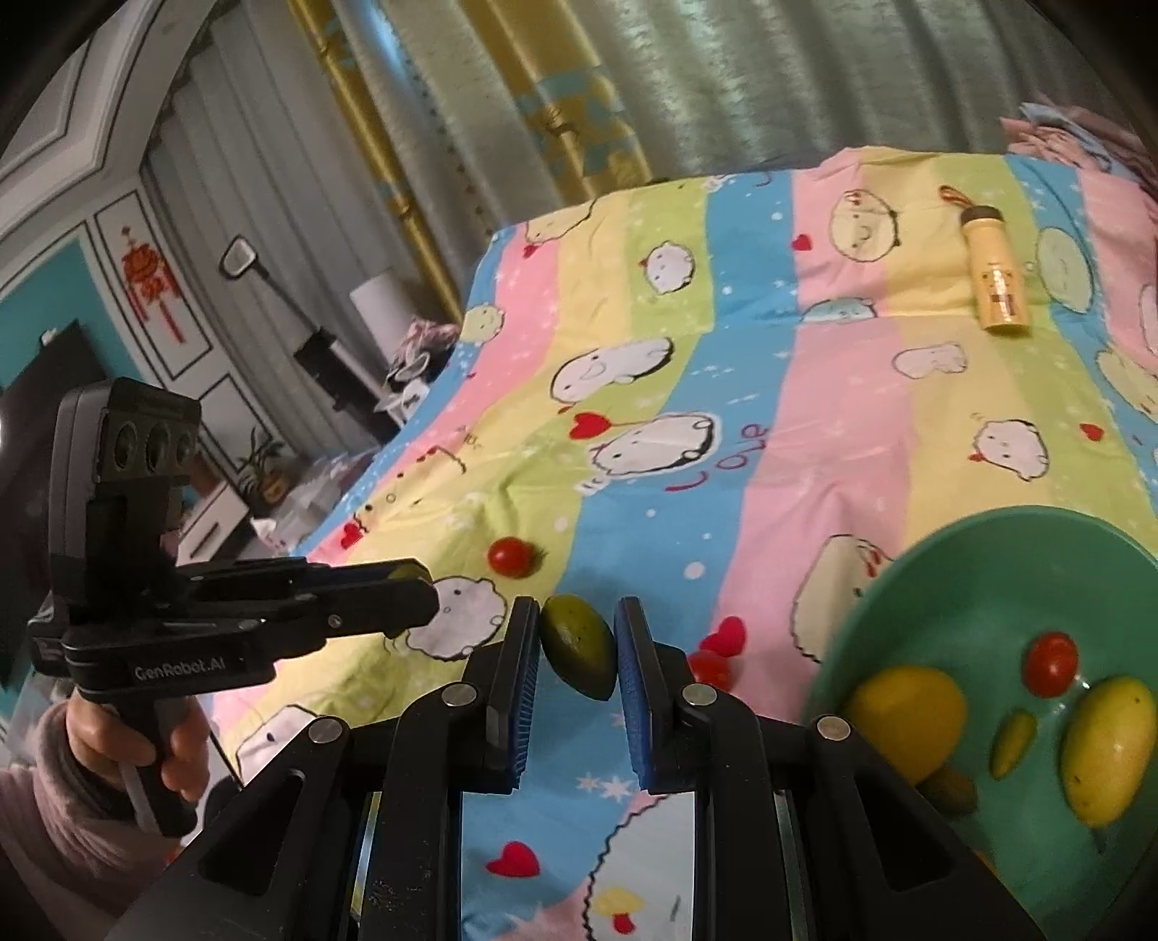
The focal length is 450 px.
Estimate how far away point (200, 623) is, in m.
0.096
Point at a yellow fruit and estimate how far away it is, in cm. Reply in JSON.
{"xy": [910, 710], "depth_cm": 11.4}
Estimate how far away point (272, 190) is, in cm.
106.9
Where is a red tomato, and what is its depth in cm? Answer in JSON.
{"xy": [709, 668], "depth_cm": 19.4}
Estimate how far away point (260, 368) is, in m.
1.789
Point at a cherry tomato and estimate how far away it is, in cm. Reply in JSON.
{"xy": [512, 556], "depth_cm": 32.2}
